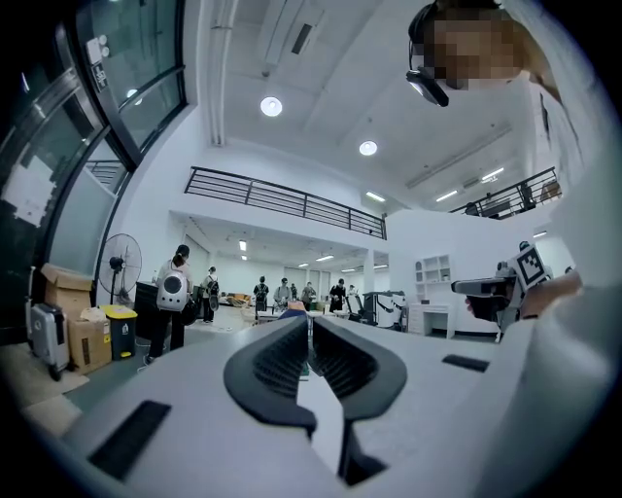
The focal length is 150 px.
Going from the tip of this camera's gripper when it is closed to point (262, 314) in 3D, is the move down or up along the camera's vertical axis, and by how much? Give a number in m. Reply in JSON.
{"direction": "down", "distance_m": 1.423}

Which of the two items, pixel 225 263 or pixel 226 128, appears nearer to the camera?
pixel 226 128

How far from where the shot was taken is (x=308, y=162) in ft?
14.06

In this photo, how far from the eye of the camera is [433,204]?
240.34 inches

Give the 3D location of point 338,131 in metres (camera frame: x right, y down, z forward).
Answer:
(1.041, -3.750, 4.069)

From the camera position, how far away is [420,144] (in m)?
3.76

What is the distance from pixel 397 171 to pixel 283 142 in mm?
4638

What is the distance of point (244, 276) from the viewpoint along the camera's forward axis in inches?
254.72

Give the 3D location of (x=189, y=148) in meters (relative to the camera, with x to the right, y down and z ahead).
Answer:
(-2.631, -2.183, 2.394)

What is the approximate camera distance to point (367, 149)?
3.70 meters

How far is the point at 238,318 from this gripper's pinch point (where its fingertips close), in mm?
5049

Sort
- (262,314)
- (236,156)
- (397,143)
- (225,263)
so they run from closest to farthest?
(262,314) → (236,156) → (397,143) → (225,263)

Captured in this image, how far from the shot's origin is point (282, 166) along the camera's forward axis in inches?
157.49

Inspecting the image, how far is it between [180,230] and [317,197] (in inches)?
147.90

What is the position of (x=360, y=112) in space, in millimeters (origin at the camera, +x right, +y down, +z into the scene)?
(1569, -3955, 3321)

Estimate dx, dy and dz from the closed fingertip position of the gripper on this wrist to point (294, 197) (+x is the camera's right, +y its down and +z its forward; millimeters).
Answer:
(-324, -1319, 3652)

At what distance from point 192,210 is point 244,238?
1.82 metres

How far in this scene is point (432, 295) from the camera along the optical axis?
2817 millimetres

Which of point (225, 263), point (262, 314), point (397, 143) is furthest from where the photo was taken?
point (225, 263)

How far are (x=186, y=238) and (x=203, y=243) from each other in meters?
1.25

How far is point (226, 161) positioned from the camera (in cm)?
332.7

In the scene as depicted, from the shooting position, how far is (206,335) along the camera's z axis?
2310 mm

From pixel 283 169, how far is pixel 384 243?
157.94 inches

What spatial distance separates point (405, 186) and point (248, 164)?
674.9 cm

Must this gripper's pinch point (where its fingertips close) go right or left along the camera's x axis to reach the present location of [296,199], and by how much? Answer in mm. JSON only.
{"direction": "left", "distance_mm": 280}

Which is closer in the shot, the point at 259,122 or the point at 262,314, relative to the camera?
the point at 262,314
